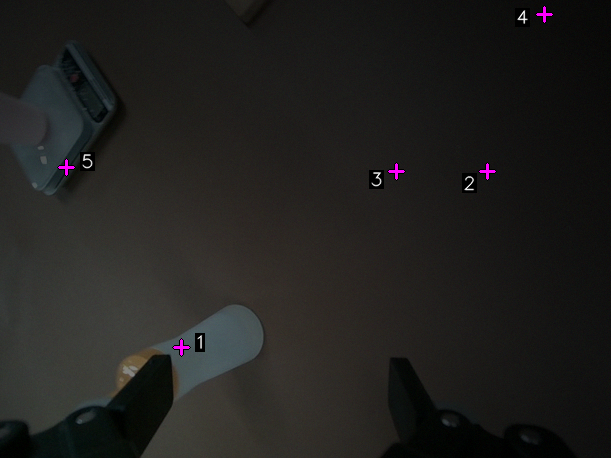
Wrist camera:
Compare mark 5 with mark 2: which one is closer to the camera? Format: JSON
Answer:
{"estimate": "mark 2"}
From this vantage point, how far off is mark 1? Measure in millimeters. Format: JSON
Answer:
{"estimate_mm": 336}
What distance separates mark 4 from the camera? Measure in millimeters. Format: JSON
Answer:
{"estimate_mm": 316}
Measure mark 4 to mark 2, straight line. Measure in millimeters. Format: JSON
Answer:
{"estimate_mm": 139}
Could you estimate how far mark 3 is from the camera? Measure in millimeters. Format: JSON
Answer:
{"estimate_mm": 371}
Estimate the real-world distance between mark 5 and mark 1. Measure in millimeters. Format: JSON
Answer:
{"estimate_mm": 376}
